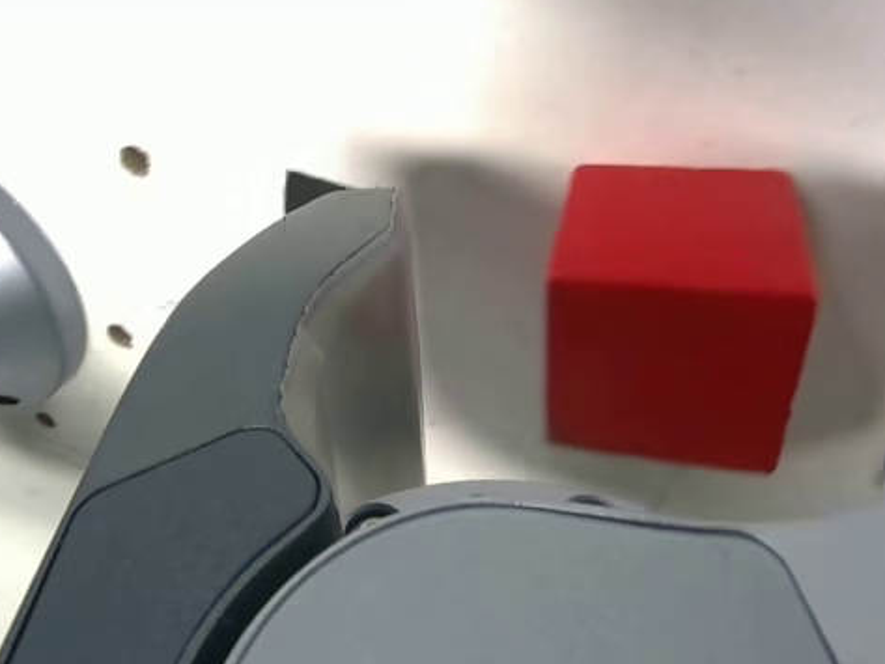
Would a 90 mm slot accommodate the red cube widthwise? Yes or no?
Yes
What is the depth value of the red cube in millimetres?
106 mm, roughly.
